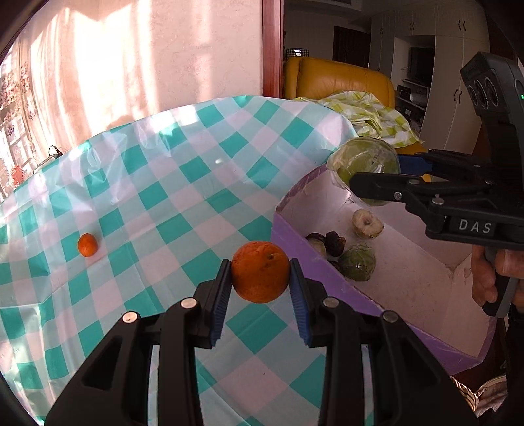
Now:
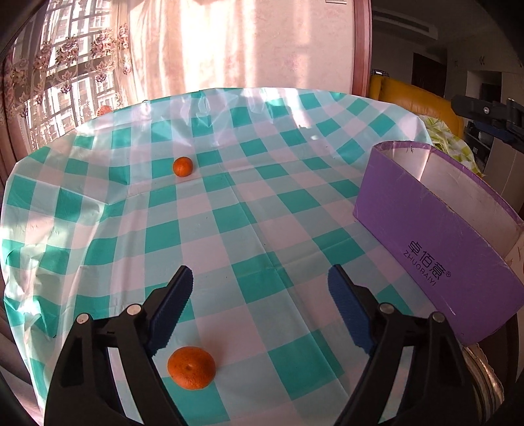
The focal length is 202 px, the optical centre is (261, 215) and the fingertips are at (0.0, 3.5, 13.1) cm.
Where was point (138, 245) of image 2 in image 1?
[78, 353]
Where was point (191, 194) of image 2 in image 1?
[102, 282]
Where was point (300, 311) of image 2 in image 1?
[229, 404]
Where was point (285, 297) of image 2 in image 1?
[212, 394]
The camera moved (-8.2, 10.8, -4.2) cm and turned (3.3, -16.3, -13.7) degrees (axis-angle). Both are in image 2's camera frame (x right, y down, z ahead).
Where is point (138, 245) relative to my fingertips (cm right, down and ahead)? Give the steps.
In image 1: (78, 353)
Lens distortion: too large to triangulate
Estimated depth ≈ 25.5 cm
Right of the camera ≈ -18.1 cm
Down from the camera ≈ 4.4 cm
Offset = (right, down, depth) − fingertips = (-18.1, 4.4, 25.5) − (0.0, 3.5, 13.1) = (-18.1, 0.9, 12.4) cm
Would the fingertips close on that exact spot? no
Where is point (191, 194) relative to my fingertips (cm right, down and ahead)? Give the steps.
In image 1: (102, 282)
Lens distortion: too large to triangulate
Estimated depth ≈ 35.2 cm
Right of the camera ≈ -12.7 cm
Down from the camera ≈ -3.8 cm
Offset = (right, down, depth) − fingertips = (-12.7, -3.8, 35.2) − (0.0, 3.5, 13.1) = (-12.7, -7.3, 22.1) cm
Would the fingertips close on that exact spot? no
